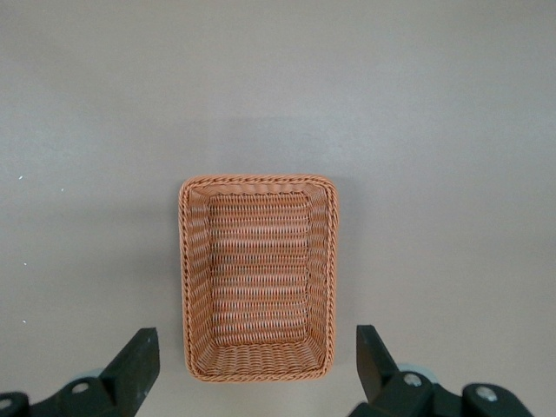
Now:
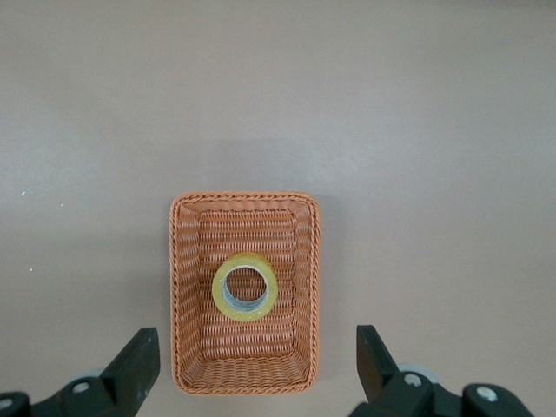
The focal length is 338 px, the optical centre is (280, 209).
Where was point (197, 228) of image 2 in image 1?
[207, 213]
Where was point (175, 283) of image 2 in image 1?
[186, 271]
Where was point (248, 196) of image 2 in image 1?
[261, 180]
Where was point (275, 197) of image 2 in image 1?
[291, 181]
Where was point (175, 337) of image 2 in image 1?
[188, 325]
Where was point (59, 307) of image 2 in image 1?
[65, 295]
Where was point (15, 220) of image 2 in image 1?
[14, 206]
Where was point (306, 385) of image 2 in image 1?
[321, 371]
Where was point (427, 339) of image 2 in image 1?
[444, 323]
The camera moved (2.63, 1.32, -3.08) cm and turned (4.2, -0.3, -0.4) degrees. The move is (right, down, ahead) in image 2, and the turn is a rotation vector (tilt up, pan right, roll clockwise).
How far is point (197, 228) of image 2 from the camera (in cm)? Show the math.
Match in image 1: (207, 213)
Lens distortion: small
Corrected for the turn = (207, 213) rotated by (-4.2, 0.3, 0.4) degrees = (208, 237)
Parallax in x = 208 - 197 = 11 px
Pixels from centre = 208 - 280 = -72 px
Depth = (focal length × move right - pixels from centre × move ahead) / parallax = (338 × 2.63 - (-72) × (-3.08)) / 11 = (888.94 - 221.76) / 11 = 667.18 / 11 = 60.7 cm
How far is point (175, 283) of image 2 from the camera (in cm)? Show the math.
Match in image 1: (186, 271)
Lens distortion: small
Corrected for the turn = (186, 271) rotated by (-4.2, 0.3, 0.4) degrees = (186, 296)
Parallax in y = 296 - 283 = 13 px
Pixels from centre = 296 - 209 = 87 px
Depth = (focal length × move down - pixels from centre × move ahead) / parallax = (338 × 1.32 - 87 × (-3.08)) / 13 = (446.16 - (-267.96)) / 13 = 714.12 / 13 = 54.9 cm
